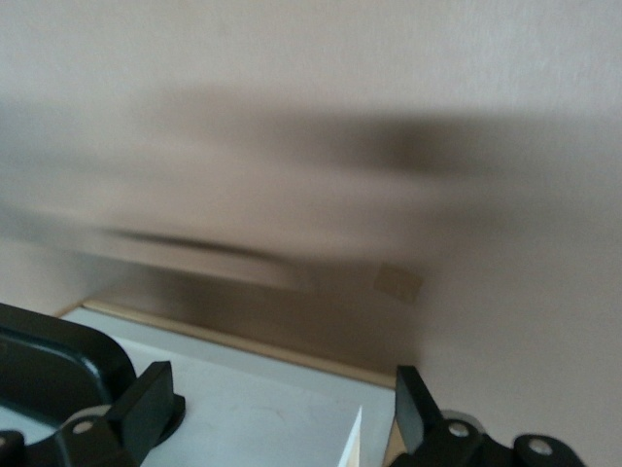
[request] For the white panel at x=254, y=409 and the point at x=50, y=366, whose distance to the camera is larger? Reply in plain English.
[reply] Between the white panel at x=254, y=409 and the point at x=50, y=366, the more distant from the lens is the white panel.
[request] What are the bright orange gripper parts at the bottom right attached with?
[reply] They're black, not orange, with silver-coloured fasteners visible.
[request] Kindly provide the distance between the surface at x=355, y=375 and the point at x=50, y=366. (Unit: centimeters) Reply in plain English.
[reply] The distance separating the surface at x=355, y=375 and the point at x=50, y=366 is roughly 18.7 centimeters.
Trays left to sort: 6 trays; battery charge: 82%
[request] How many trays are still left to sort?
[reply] 6 trays
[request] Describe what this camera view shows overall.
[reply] A pale flat surface with light tan edging sits in the lower part of the view, with black gripper parts at the bottom left and bottom right. Behind it is a plain beige surface with soft, blurry shadows across it.
[request] How much distance separates the camera from the surface at x=587, y=372? (Unit: centimeters) Reply in plain English.
[reply] Looking through the camera, the surface at x=587, y=372 is about 22.4 centimeters away.
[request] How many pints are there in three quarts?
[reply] 6 pints
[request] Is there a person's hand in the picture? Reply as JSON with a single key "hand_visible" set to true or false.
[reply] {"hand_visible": false}
